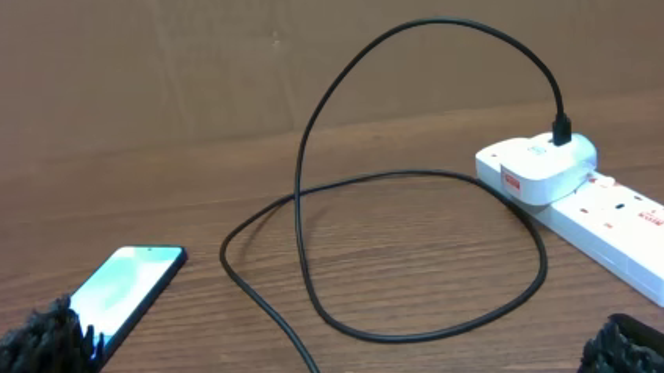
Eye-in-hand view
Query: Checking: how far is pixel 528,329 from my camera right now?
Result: It's about 316 millimetres away.
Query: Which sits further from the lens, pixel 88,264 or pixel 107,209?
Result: Pixel 107,209 is farther.
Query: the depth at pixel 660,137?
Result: Approximately 467 millimetres.
